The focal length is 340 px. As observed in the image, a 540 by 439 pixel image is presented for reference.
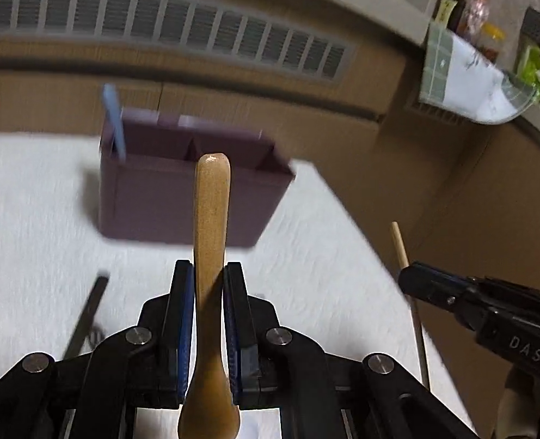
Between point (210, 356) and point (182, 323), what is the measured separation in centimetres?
4.0

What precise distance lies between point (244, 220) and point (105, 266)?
14.7cm

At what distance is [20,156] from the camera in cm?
33.4

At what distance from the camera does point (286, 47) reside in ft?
1.460

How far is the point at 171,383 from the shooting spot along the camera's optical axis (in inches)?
2.70

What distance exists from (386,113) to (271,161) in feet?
1.225

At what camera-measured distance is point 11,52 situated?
0.282 metres

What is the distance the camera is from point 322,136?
59.7 centimetres

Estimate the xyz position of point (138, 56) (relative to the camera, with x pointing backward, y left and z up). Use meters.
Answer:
(-0.369, 0.164, 0.208)

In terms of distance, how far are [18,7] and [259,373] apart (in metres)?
0.438

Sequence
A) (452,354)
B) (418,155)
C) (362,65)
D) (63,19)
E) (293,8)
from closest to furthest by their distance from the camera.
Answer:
(63,19) < (293,8) < (362,65) < (418,155) < (452,354)

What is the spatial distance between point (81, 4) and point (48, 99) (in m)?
0.140

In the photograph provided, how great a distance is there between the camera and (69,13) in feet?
0.946

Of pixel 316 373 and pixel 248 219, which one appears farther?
pixel 248 219

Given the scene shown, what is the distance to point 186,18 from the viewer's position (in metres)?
0.359

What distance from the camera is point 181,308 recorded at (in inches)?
3.57

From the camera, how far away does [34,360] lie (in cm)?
5.9

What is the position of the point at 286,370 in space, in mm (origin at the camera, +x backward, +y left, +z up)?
(-76, -5, -36)

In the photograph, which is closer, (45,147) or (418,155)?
(45,147)

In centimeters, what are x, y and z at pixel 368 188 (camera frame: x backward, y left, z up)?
(-76.8, -23.4, 6.8)

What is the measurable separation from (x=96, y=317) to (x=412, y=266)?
0.803 ft

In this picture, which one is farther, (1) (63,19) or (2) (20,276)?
(1) (63,19)

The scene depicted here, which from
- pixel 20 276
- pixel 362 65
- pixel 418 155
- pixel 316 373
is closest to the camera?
pixel 316 373
